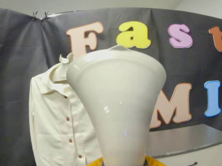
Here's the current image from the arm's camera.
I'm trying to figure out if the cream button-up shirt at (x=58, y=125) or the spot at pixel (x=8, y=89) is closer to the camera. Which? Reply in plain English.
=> The cream button-up shirt at (x=58, y=125) is closer.
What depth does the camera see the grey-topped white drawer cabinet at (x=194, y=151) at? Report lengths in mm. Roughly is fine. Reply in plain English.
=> I'd estimate 431 mm.
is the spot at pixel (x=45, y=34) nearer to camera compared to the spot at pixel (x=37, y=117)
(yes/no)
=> no
